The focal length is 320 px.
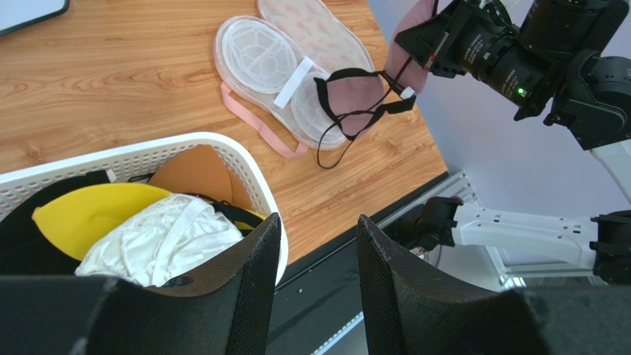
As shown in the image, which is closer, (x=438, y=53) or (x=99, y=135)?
(x=438, y=53)

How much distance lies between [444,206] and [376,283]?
0.532 metres

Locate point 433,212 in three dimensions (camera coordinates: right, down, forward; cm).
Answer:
(20.8, 5.8, 58.5)

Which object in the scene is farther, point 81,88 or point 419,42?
point 81,88

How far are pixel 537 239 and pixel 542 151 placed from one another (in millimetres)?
325

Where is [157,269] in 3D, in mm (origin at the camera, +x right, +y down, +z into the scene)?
(-204, 111, 398)

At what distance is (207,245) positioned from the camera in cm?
40.8

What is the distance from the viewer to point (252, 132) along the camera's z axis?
57.7 centimetres

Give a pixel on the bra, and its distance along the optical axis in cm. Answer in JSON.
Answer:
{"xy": [355, 95], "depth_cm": 53.7}

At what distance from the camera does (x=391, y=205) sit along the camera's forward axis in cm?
70.3

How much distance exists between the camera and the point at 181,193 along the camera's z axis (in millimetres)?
388

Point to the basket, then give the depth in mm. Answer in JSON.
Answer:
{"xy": [261, 191], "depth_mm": 463}

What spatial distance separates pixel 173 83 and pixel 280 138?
0.202 metres

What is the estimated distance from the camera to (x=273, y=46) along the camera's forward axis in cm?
63.3

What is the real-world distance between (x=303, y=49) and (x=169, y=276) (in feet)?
1.715

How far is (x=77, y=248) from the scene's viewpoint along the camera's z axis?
0.374 meters

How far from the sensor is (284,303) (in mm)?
522

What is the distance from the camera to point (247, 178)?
18.73 inches

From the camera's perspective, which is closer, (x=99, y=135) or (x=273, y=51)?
(x=99, y=135)
